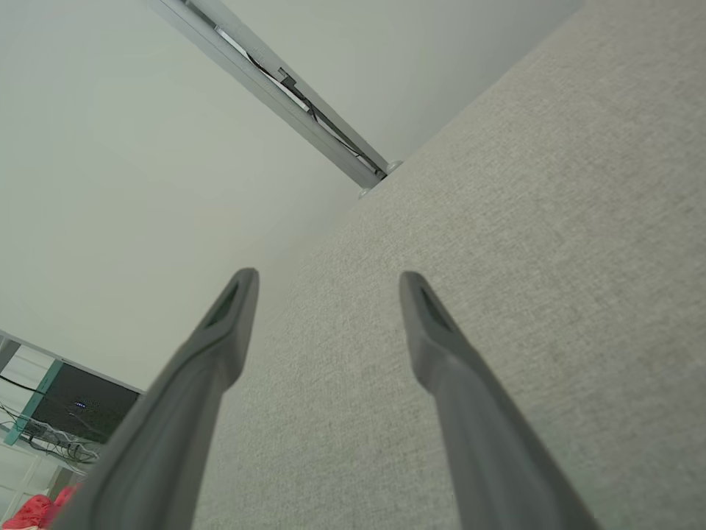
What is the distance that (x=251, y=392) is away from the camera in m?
0.33

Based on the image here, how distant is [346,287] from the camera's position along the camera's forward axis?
12.12 inches

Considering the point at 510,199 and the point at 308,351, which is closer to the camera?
the point at 510,199

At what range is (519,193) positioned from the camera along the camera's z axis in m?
0.22

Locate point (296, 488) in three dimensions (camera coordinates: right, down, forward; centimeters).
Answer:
(-3.5, 13.7, 22.0)

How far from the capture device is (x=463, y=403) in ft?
0.23

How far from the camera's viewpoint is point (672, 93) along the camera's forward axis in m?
0.18

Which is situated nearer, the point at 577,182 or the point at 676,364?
the point at 676,364

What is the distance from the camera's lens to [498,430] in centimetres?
6.4

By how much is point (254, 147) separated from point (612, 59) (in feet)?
1.85

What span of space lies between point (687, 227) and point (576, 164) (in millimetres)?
70

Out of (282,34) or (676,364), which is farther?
(282,34)

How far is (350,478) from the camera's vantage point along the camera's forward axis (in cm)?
19.6

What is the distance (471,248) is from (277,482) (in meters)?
0.20

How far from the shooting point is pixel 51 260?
30.70 inches

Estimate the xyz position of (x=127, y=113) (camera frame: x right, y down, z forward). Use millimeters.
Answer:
(-398, -268, 608)

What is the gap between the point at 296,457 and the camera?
0.23 meters

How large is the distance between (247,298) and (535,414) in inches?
5.02

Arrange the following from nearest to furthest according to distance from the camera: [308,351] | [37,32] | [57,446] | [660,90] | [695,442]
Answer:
[695,442] → [660,90] → [308,351] → [37,32] → [57,446]

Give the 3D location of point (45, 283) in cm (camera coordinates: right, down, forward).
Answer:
(-74.2, 4.4, 81.7)

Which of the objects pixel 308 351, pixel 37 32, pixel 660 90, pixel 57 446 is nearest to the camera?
pixel 660 90

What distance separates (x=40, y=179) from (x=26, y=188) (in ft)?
0.13

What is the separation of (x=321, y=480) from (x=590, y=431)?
14.4cm
